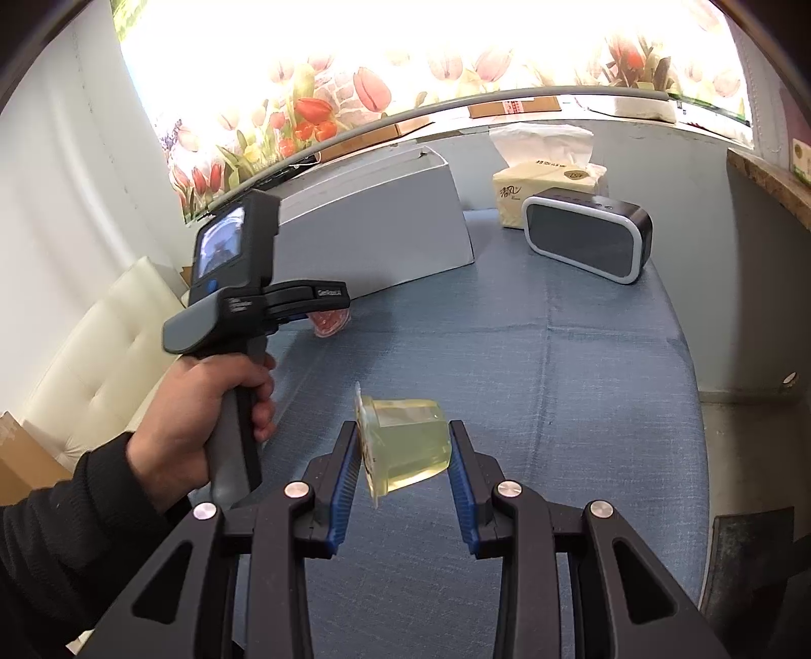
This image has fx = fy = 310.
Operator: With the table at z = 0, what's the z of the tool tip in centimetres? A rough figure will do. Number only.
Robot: 7
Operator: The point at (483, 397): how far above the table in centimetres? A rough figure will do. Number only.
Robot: 0
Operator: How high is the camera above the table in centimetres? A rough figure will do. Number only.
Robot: 18
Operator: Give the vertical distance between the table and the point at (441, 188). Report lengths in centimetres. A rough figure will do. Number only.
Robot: 9
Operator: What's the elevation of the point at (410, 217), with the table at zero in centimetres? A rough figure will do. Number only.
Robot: 7
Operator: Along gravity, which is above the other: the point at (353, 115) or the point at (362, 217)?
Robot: point at (353, 115)
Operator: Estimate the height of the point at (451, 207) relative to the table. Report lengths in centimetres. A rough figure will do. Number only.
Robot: 7
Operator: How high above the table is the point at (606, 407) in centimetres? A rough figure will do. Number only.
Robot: 0
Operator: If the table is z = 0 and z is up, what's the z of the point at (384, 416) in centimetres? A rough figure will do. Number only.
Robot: 9
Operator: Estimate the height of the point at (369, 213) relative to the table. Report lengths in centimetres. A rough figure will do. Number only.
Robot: 9
